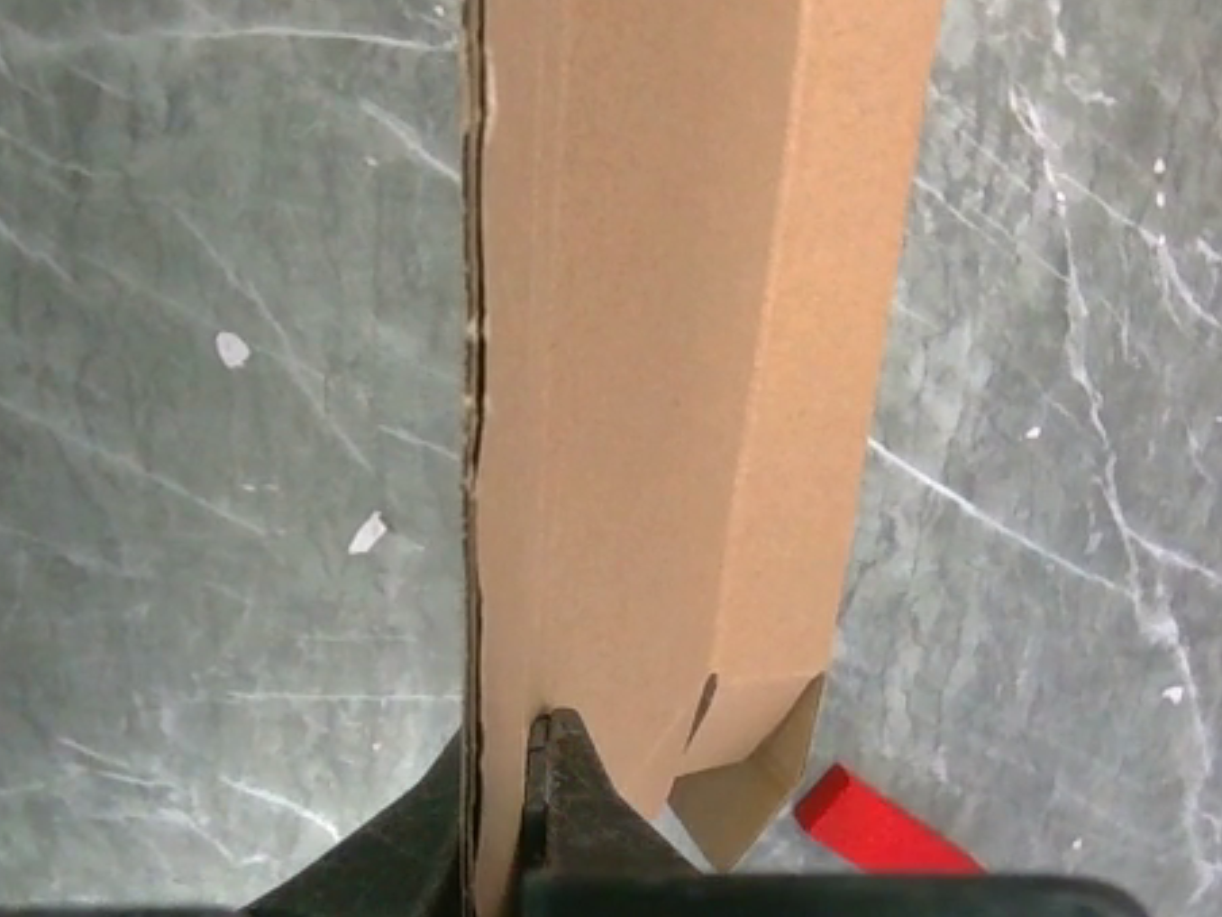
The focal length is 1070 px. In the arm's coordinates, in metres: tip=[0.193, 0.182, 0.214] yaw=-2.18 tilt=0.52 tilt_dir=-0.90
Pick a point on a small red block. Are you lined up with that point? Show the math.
Small red block: at (842, 812)
Spot straight below the gripper: (457, 403)
Gap right in the image: about 0.142 m
Gap up in the image: about -0.160 m
Image right, in the arm's axes = (cos(yaw), sin(yaw)) = (cos(-2.18), sin(-2.18)) = (-0.572, -0.820)
Image up, in the arm's axes = (-sin(yaw), cos(yaw)) = (0.820, -0.572)
Move = gap right * image right + gap up * image up = 0.142 * (-0.572, -0.820) + (-0.160) * (0.820, -0.572) = (-0.212, -0.025) m
Target = tip + move = (0.193, 0.182) + (-0.212, -0.025) = (-0.019, 0.157) m
Distance to move = sqrt((-0.212)^2 + (-0.025)^2) = 0.213 m
Lined up (within 0.02 m)? 0.213 >= 0.02, so no
